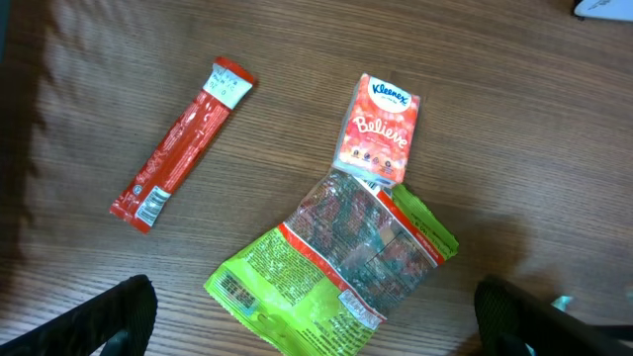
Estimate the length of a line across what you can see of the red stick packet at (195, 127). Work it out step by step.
Actual span ≈ 15.3 cm
Edges: (127, 222), (239, 66)
Apparent span = √((239 - 127)² + (222 - 66)²) = 192 px
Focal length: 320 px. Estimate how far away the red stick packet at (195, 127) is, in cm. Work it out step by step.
Depth = focal length · actual span / apparent span = 320 · 15.3 / 192 = 25.5 cm
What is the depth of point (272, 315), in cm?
26.7
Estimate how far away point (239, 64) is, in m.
0.256
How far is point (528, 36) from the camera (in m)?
0.282
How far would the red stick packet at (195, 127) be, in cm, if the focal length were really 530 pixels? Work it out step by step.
Depth = focal length · actual span / apparent span = 530 · 15.3 / 192 = 42.2 cm
